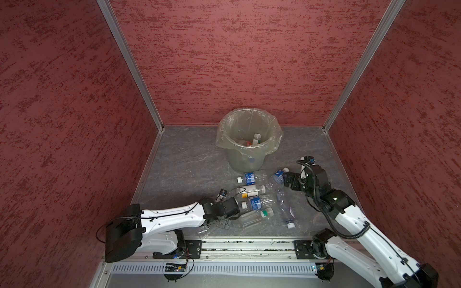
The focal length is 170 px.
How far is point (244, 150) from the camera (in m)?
0.77
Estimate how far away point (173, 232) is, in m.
0.66
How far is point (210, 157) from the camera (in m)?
1.08
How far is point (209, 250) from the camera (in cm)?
77.1
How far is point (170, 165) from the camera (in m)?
1.04
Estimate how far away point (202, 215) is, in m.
0.54
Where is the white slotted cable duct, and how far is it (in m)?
(212, 267), 0.725 m
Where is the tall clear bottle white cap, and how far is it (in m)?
(287, 206), 0.885 m
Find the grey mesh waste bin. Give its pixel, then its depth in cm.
(248, 135), 102.1 cm
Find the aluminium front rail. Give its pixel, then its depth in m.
(214, 249), 0.777 m
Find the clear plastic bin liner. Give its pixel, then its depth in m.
(251, 133), 1.010 m
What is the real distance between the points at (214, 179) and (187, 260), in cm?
39.1
